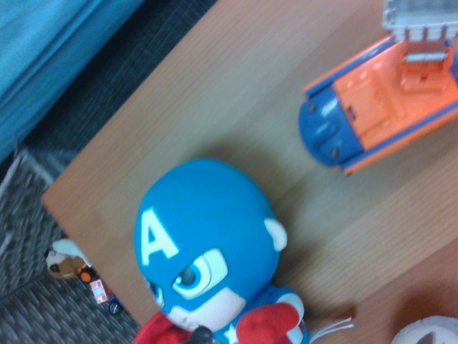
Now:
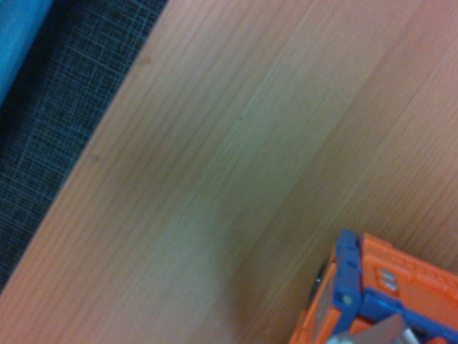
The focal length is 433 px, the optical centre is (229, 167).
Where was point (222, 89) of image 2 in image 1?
out of view
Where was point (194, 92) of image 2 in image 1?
out of view
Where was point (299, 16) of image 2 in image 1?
out of view
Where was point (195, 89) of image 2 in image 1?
out of view
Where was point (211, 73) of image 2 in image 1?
out of view
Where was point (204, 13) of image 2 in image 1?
out of view
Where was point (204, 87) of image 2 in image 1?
out of view
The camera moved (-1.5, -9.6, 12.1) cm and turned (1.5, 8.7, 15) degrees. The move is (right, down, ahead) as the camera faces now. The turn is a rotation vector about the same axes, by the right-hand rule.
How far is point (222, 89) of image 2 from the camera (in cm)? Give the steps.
Match in image 1: out of view, so can't triangulate
Depth ~ 26.0 cm
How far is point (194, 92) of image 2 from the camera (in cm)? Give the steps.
Match in image 1: out of view, so can't triangulate
Depth ~ 26.1 cm
